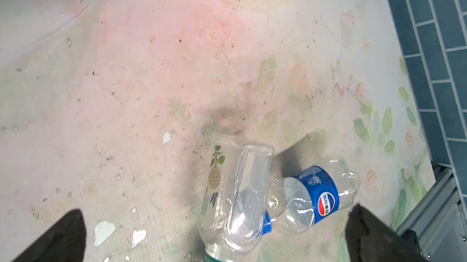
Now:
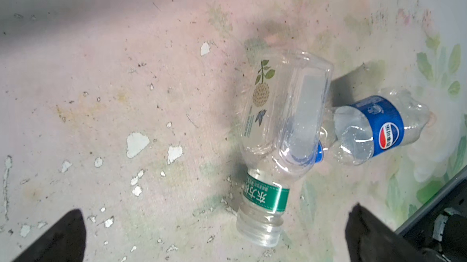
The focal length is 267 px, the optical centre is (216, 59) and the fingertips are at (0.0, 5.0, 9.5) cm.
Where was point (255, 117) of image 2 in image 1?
[210, 199]
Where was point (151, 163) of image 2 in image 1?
[116, 248]
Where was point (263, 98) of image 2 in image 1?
[216, 181]
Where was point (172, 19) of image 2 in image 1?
[138, 115]
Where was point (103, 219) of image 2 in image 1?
out of view
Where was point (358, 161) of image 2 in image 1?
[302, 229]
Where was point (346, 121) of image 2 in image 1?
[290, 193]
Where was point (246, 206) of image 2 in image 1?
out of view
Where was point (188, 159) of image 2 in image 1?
[151, 241]
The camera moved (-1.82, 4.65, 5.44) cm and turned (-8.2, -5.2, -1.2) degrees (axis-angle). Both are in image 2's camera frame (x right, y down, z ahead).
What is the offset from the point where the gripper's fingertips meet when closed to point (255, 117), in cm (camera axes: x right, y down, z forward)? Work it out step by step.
In image 1: (210, 199)
Lens distortion: small, but non-square pixels can throw off triangulation
Depth by eye ≈ 24.3 cm
Right of the camera ≈ 3.6 cm
Down from the camera ≈ 4.9 cm
Offset = (right, down, depth) - fingertips = (3.6, 4.9, 24.3) - (0.0, 5.0, 9.5) = (3.6, -0.1, 14.8) cm
Between the fingers? no
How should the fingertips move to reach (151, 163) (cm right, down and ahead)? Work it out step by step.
In image 1: (116, 248)
Lens distortion: small, but non-square pixels can throw off triangulation
Depth by eye ≈ 23.3 cm
Right of the camera ≈ -5.7 cm
Down from the camera ≈ 8.4 cm
Offset = (right, down, depth) - fingertips = (-5.7, 8.4, 23.3) - (0.0, 5.0, 9.5) = (-5.7, 3.4, 13.8) cm
Between the fingers? no
